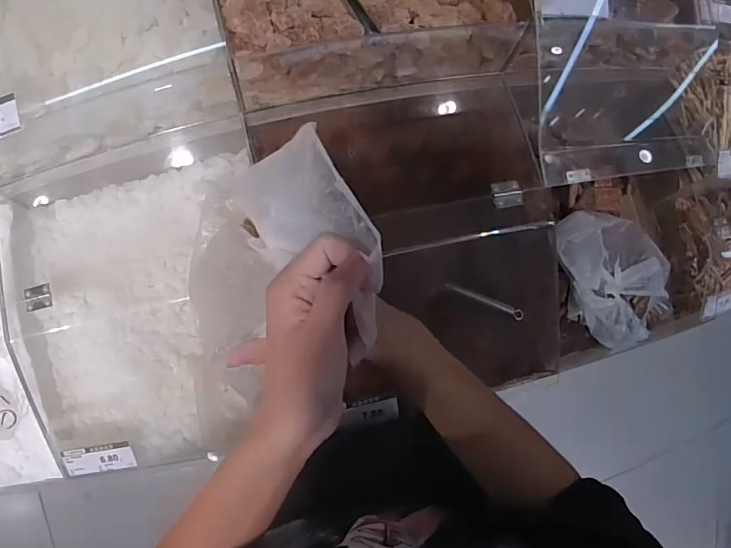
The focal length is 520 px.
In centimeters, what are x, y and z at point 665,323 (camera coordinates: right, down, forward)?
(56.6, 7.7, 84.0)

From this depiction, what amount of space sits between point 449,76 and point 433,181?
5.68 inches

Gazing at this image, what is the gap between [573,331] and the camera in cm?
78.6

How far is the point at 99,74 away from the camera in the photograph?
19.28 inches

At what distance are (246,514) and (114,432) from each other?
0.385 m

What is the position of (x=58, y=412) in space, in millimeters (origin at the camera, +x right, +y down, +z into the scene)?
(-410, 185, 588)

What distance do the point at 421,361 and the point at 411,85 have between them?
1.261 feet

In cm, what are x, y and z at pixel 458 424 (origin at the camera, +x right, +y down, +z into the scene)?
(7.8, 11.9, 40.2)

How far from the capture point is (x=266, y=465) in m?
0.306

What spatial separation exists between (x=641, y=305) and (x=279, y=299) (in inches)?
26.15

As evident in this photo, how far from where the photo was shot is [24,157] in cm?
51.4

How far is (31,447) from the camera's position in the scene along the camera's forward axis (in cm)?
52.6

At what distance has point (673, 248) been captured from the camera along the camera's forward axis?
0.837 meters

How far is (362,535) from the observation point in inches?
12.68

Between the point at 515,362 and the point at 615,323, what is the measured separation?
0.508 ft

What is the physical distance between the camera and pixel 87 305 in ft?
2.048

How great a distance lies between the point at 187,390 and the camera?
0.639 meters
